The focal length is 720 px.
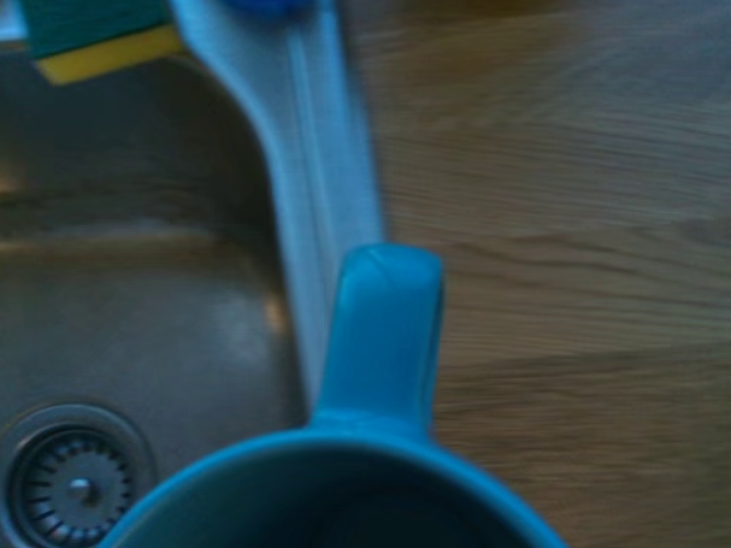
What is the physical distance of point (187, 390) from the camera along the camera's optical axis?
0.968 feet

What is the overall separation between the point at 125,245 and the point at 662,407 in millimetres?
232

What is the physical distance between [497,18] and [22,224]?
229 mm

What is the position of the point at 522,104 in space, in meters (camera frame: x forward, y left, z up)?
(0.325, -0.070, 0.076)

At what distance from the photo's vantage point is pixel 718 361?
29.5 cm

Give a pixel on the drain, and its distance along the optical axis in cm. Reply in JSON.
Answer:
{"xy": [71, 493], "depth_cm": 28.8}

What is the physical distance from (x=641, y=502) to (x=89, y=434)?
0.720 ft

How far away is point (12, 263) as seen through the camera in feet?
1.017

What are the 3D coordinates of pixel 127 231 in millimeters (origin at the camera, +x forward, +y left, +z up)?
(309, 101, 18)

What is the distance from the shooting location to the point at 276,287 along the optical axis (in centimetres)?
30.4

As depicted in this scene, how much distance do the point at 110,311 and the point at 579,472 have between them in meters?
0.202

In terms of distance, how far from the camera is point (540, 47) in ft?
1.085

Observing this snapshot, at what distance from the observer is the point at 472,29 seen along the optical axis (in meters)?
0.334

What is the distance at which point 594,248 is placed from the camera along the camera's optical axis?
308 millimetres

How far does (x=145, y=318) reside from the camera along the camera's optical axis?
0.303 meters
